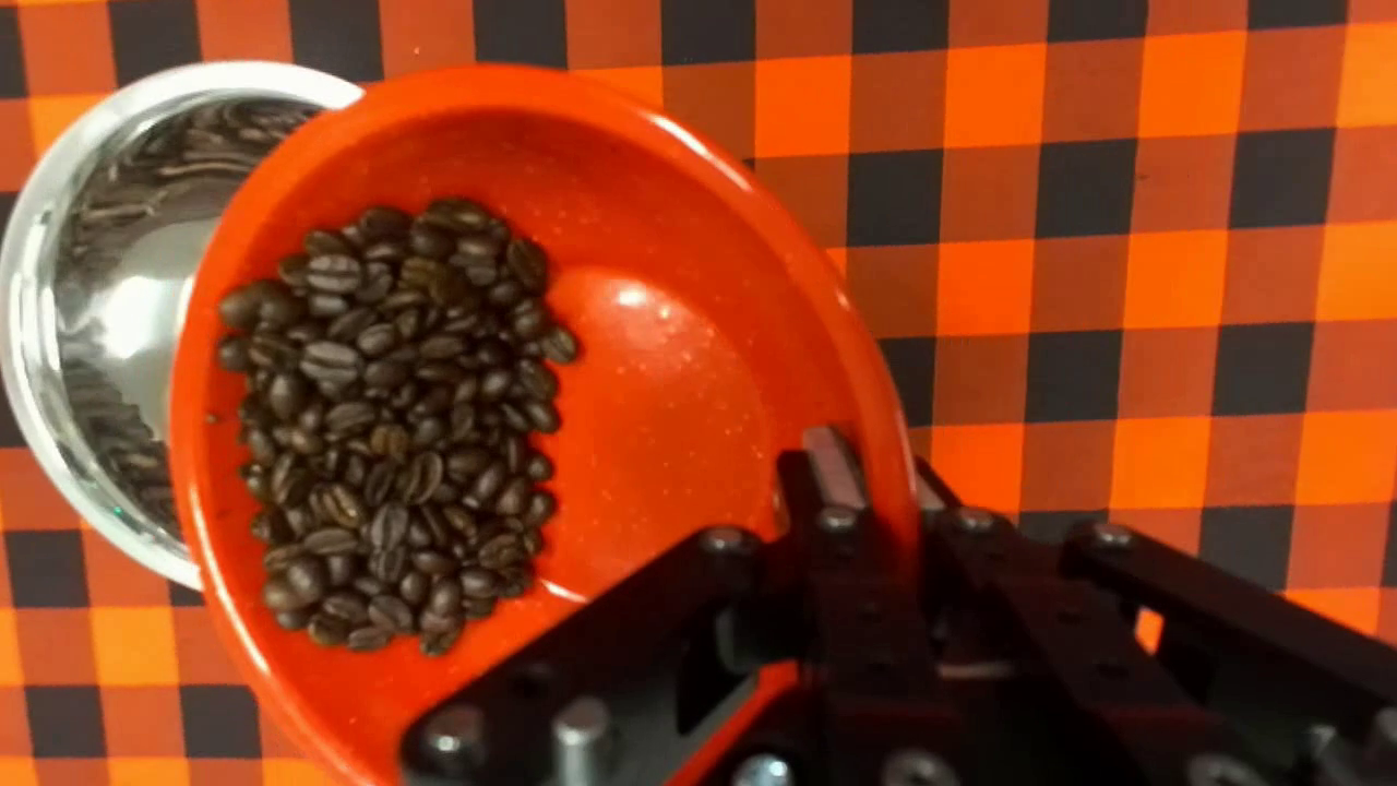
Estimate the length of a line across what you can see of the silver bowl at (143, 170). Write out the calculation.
Actual span ≈ 17.3 cm
Opposite edges: (71, 504), (215, 63)
Apparent span = √((215 - 71)² + (504 - 63)²) = 464 px
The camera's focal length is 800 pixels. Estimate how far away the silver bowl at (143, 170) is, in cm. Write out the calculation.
Depth = focal length × actual span / apparent span = 800 × 17.3 / 464 = 29.8 cm
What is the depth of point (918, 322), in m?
0.36
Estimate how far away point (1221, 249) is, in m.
0.34
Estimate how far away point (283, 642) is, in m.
0.19
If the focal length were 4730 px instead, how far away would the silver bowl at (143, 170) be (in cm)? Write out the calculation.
Depth = focal length × actual span / apparent span = 4730 × 17.3 / 464 = 176.4 cm
